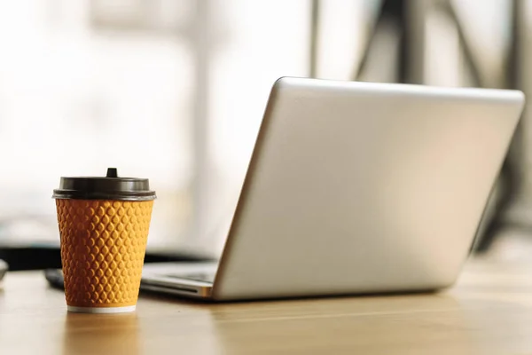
**Question:** Which has the larger depth value, the black plastic cup lid at [105, 188] or the laptop keyboard? Tell me briefly.
**Answer:** It's the laptop keyboard.

**Question:** how far the laptop keyboard at [194, 276] from the laptop at [356, 192]
Tell me briefly.
**Answer:** ~203 millimetres

**Question:** At what distance from the camera does the laptop appear? Tell me briefly.
**Answer:** Somewhere near 1129 millimetres.

**Question:** If I'm looking through this camera, how far away is the disposable paper cup at [103, 240]? Tell me briefly.
**Answer:** It's roughly 1041 millimetres from the lens.

**Question:** Give the depth of the white rim at cup base relative to the camera. Tell me briefly.
**Answer:** 1048 millimetres, roughly.

**Question:** How far does the camera sit from the spot at pixel [285, 242]? Tell me briefly.
**Answer:** It's 1112 millimetres away.

**Question:** Depth reading at the spot at pixel [378, 266]? Tell me briefly.
**Answer:** Roughly 1184 millimetres from the viewpoint.

